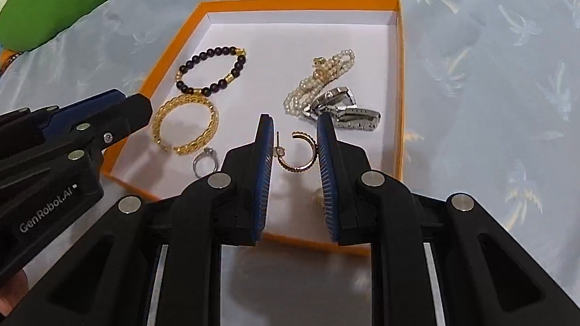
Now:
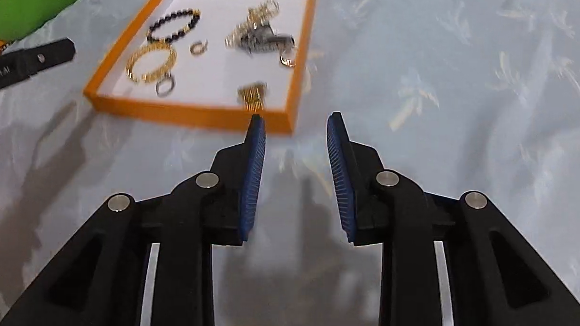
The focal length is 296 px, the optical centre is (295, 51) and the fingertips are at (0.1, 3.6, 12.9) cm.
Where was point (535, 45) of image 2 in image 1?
out of view
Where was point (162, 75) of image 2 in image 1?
[201, 148]
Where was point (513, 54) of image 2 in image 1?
out of view
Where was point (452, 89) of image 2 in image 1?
[554, 185]
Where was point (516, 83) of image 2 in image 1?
out of view
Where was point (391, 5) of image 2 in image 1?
[489, 64]
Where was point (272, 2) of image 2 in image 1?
[347, 53]
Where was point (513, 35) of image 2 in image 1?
out of view
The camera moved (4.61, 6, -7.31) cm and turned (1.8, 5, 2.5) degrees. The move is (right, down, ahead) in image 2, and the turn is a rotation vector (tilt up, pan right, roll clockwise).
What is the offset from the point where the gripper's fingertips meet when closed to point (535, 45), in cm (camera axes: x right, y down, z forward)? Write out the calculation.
In image 1: out of view, so can't triangulate
Depth by eye ≈ 21.3 cm
Right of the camera ≈ 22.9 cm
Down from the camera ≈ -0.6 cm
Offset = (right, down, depth) − fingertips = (22.9, -0.6, 21.3) − (0.1, 3.6, 12.9) = (22.8, -4.2, 8.4) cm
Between the fingers? no
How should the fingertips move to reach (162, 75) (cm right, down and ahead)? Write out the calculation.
In image 1: (201, 148)
Lens distortion: small
Corrected for the turn = (201, 148) rotated by (-1.8, -5, -2.5) degrees = (175, 167)
Parallax in y = 167 − 75 = 92 px
Pixels from centre = 167 − 51 = 116 px
Depth = (focal length × move down − pixels from centre × move ahead) ÷ parallax = (296 × 6 − 116 × (-7.31)) ÷ 92 = (1776 − (-847.96)) ÷ 92 = 2623.96 ÷ 92 = 28.5 cm
Right of the camera ≈ -13.9 cm
Down from the camera ≈ 2.5 cm
Offset = (right, down, depth) − fingertips = (-13.9, 2.5, 28.5) − (0.1, 3.6, 12.9) = (-14.0, -1.1, 15.6) cm
Between the fingers? no
